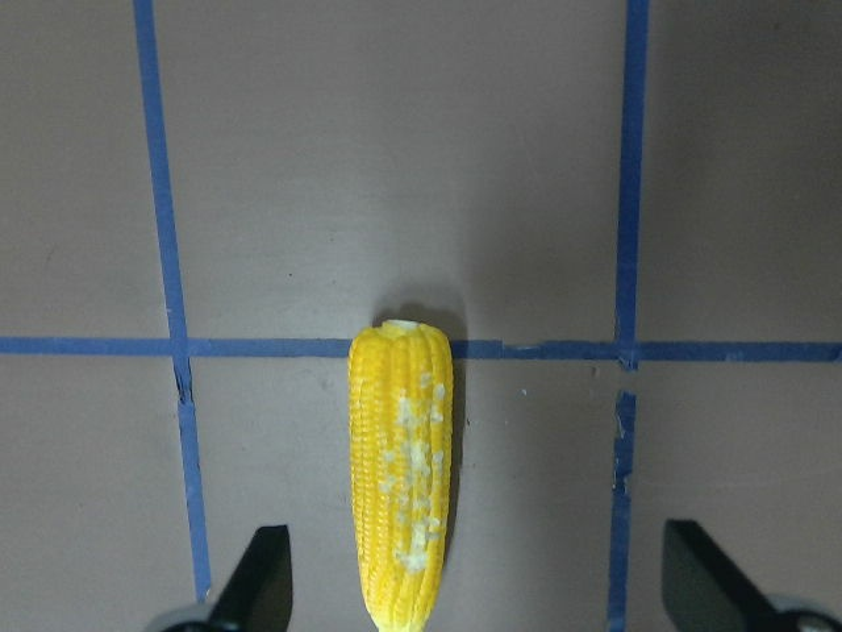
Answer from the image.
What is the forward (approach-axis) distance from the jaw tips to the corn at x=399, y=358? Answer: Around 12.1 cm forward.
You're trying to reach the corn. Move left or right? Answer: Easy: left.
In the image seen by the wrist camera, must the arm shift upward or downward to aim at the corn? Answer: Shift up.
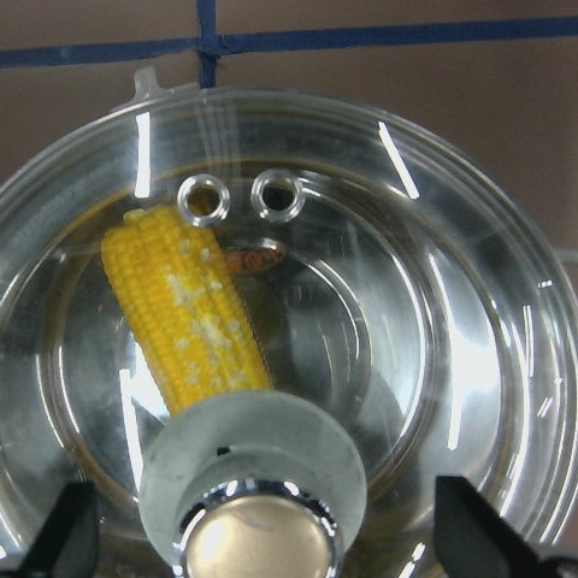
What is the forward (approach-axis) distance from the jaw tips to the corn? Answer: Around 8.0 cm forward.
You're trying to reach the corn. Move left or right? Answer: Easy: left.
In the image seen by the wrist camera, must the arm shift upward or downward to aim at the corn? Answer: Shift up.
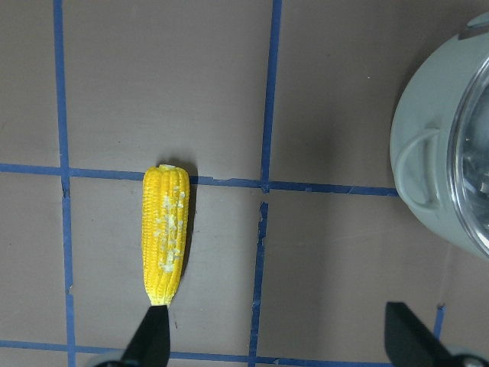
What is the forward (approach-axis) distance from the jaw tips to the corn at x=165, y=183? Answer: Around 22.4 cm forward.
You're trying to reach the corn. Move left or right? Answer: Easy: left.
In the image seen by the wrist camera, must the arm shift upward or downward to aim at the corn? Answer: Shift up.
